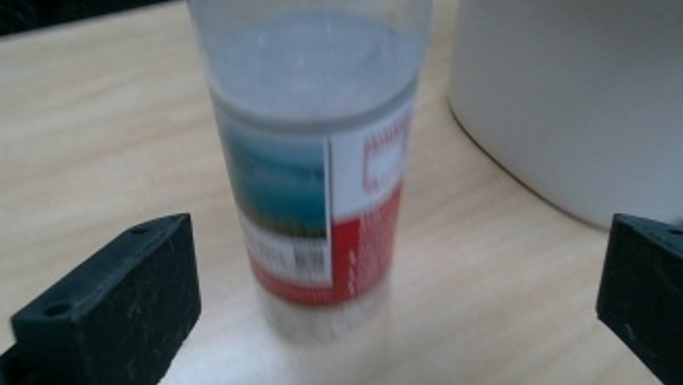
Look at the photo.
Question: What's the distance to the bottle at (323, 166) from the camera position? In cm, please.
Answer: It's roughly 13.2 centimetres from the lens.

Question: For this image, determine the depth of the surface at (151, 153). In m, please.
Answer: Roughly 0.297 metres.

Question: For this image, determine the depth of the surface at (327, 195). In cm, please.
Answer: Close to 13.9 centimetres.

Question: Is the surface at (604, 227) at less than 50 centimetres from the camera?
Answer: Yes.

